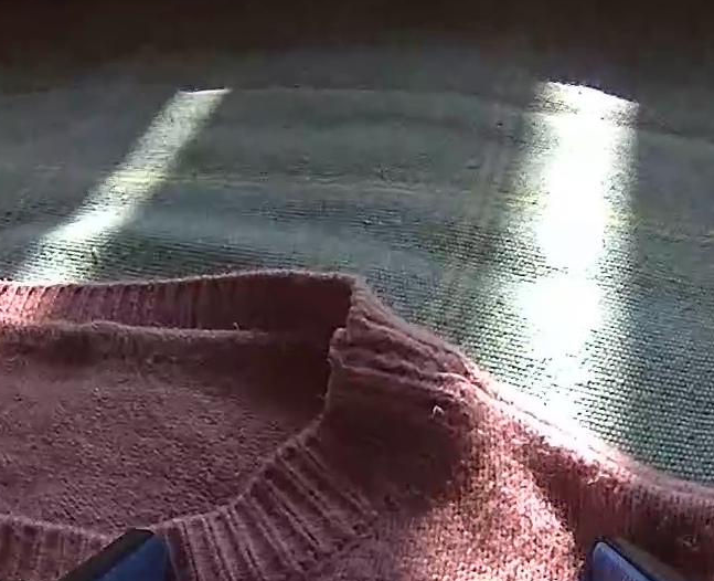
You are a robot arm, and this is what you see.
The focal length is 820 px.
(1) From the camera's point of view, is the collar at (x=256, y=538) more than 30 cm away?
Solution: no
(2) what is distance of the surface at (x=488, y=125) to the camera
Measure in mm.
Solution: around 256 mm
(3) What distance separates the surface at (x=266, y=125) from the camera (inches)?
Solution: around 10.8 in
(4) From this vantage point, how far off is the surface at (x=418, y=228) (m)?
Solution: around 0.223 m
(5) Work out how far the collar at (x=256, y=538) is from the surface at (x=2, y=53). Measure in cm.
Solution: around 32.5 cm
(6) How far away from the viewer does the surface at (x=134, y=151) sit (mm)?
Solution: around 280 mm
